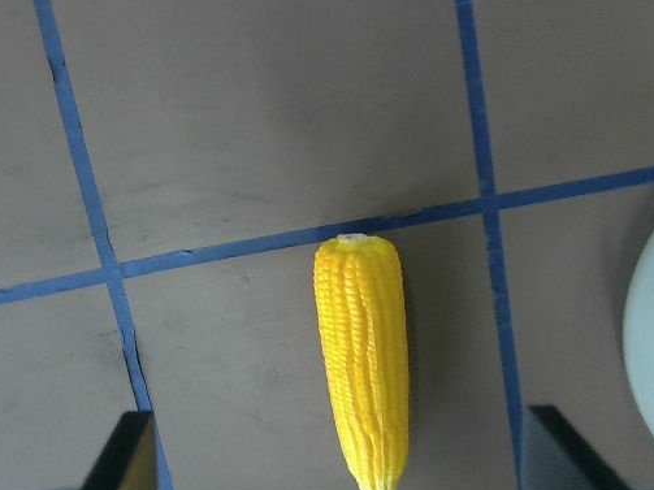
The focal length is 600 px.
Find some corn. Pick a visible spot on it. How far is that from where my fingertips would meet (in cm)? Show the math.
Where the fingertips would meet: at (333, 423), depth ≈ 16.0 cm
Corn: at (359, 299), depth ≈ 33.6 cm
Forward = object depth − fingertip depth = 33.6 − 16.0 = 17.6 cm
Right of the fingertips ≈ 2.7 cm
Down from the fingertips ≈ -0.5 cm
Straight-line distance = √(forward² + right² + down²) = √(17.6² + 2.7² + (-0.5)²) = 17.8 cm
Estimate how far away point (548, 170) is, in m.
0.368
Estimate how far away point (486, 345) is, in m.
0.391
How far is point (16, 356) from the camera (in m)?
0.391
